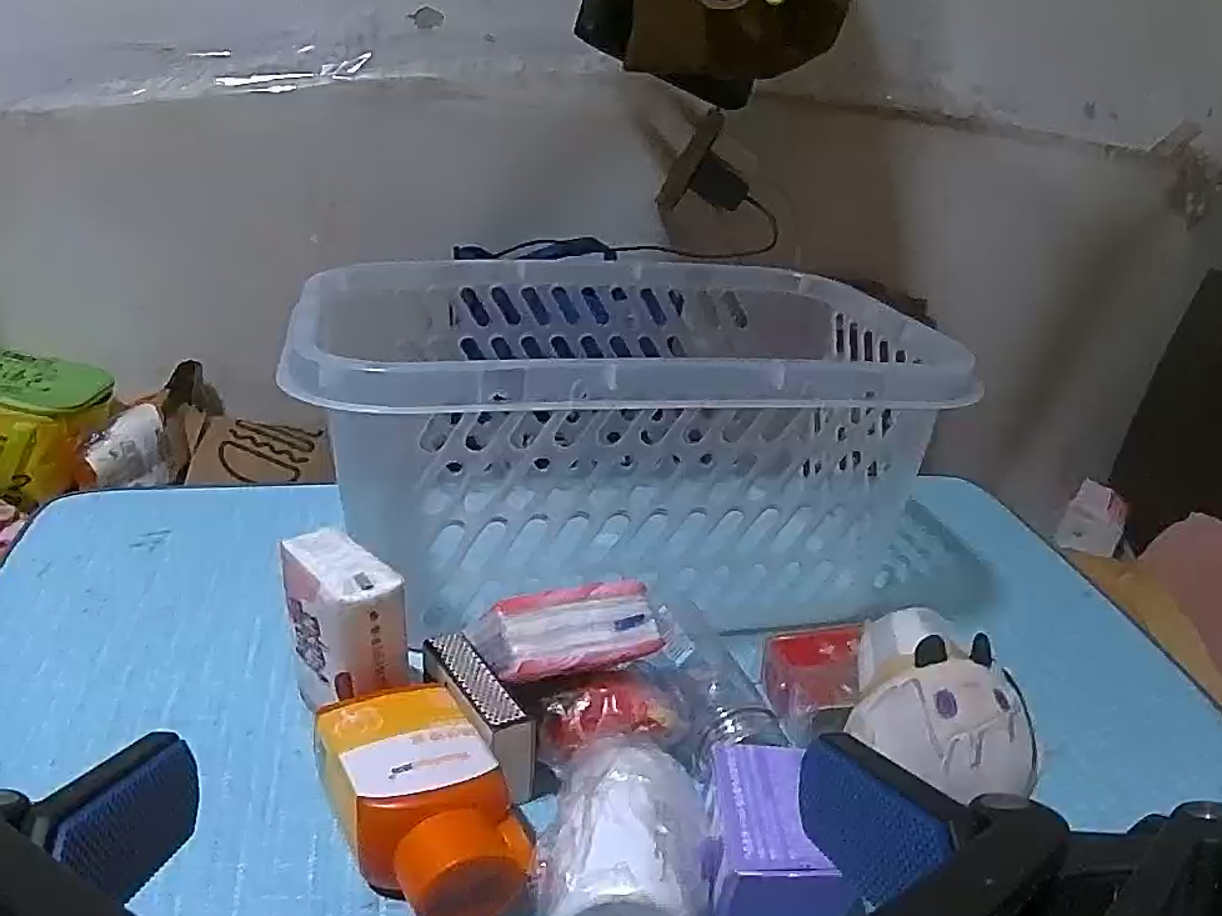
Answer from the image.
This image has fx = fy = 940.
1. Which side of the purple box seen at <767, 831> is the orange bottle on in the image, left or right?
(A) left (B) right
A
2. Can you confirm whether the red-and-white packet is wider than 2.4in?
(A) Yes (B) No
B
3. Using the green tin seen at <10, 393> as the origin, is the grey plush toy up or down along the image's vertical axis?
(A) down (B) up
A
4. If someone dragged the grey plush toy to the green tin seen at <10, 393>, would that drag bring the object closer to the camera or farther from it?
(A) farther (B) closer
A
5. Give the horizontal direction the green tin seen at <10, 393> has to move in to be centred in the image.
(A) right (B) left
A
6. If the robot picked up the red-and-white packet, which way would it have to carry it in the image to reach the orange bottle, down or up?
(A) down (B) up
A
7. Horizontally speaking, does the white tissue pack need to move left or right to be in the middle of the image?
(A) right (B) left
A
